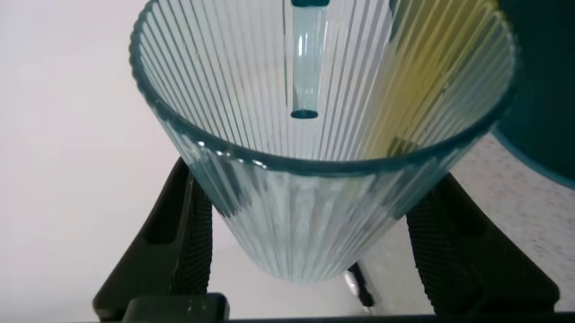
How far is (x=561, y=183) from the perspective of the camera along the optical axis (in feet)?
0.45

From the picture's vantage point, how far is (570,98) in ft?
0.51

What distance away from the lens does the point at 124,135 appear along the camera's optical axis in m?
0.50

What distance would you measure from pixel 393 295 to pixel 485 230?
725mm

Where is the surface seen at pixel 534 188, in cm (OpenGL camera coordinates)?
(21.5, -2.4, -24.4)

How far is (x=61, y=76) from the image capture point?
0.42 meters

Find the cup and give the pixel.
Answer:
(314, 197)

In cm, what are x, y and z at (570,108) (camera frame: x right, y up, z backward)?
(15.4, 2.8, -15.3)

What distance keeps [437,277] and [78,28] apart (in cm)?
48.5

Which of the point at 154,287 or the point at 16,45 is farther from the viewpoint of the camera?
the point at 16,45

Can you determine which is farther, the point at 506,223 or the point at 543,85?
the point at 506,223

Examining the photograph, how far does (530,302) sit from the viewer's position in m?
0.06

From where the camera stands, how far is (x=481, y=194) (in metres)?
0.31

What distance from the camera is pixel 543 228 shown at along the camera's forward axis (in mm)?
249

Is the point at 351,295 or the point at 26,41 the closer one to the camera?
the point at 26,41

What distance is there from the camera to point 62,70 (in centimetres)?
41.1

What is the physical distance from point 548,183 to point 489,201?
0.07 metres

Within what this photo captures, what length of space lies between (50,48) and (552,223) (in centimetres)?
59.8
